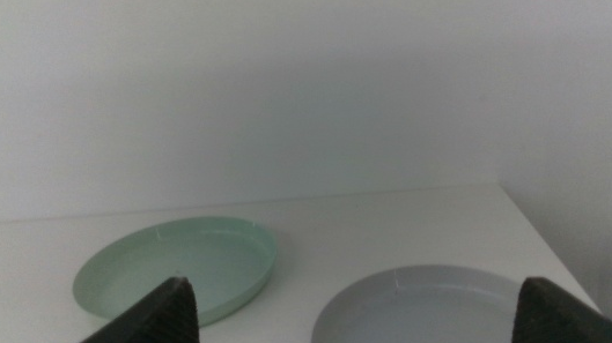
- nearer of the spot at pixel (568, 57) and the grey bowl at pixel (432, 323): grey bowl at pixel (432, 323)
- further back: the spot at pixel (27, 186) or the spot at pixel (378, 329): spot at pixel (27, 186)
- distance from camera to the spot at pixel (311, 21) (m): 0.594
- the spot at pixel (273, 52) depth (from camera) (m): 0.605
- farther of the spot at pixel (473, 280) and the spot at pixel (517, 120): spot at pixel (517, 120)
